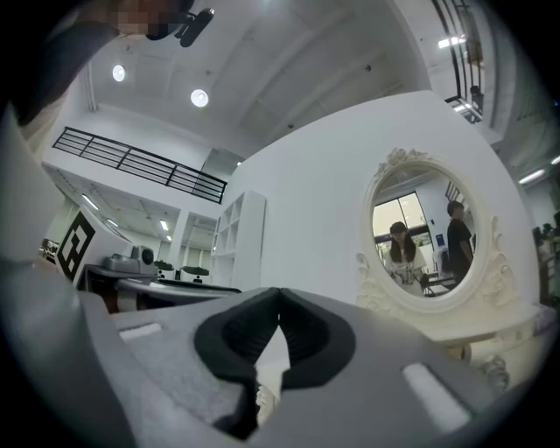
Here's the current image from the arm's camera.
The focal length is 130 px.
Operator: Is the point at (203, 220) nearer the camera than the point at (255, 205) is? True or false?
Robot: False.
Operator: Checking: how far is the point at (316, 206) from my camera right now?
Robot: 0.89 m.
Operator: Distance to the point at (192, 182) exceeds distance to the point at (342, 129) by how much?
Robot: 2.31 m.
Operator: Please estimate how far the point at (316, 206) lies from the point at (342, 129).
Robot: 0.69 m.
